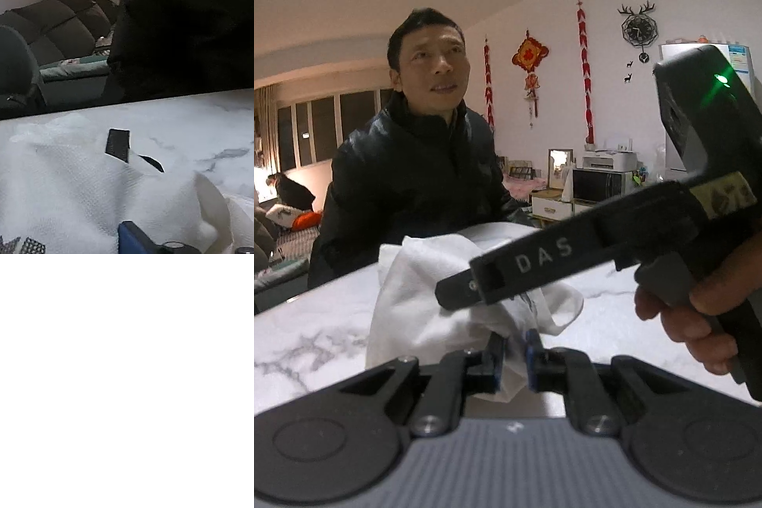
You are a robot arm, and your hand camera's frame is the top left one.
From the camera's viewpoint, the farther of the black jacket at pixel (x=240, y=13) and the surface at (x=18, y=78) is the surface at (x=18, y=78).
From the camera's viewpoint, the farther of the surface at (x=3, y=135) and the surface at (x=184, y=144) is the surface at (x=3, y=135).
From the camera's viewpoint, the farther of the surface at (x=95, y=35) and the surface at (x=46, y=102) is the surface at (x=95, y=35).
